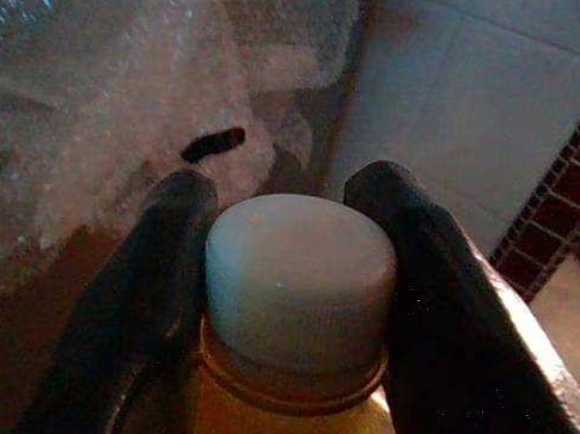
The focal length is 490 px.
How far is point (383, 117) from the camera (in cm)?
67.8
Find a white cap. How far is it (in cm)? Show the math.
Location: (301, 269)
Opposite edges: (207, 267), (389, 300)
Size in the image = √((389 − 207)² + (300 − 267)²) = 185 px
Real size ≈ 2.5 cm
Distance from the camera = focal length × real size / size in the image = 490 × 2.5 / 185 = 6.6 cm
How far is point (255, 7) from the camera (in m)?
0.316
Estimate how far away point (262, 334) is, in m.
0.065
